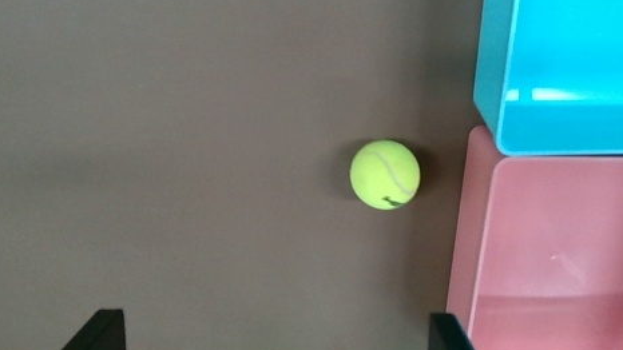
Does the small fuzzy yellow-green tennis ball surpass 10 cm in width? no
nearer the camera? the blue bin at column 611, row 36 or the pink bin at column 596, row 266 blue bin
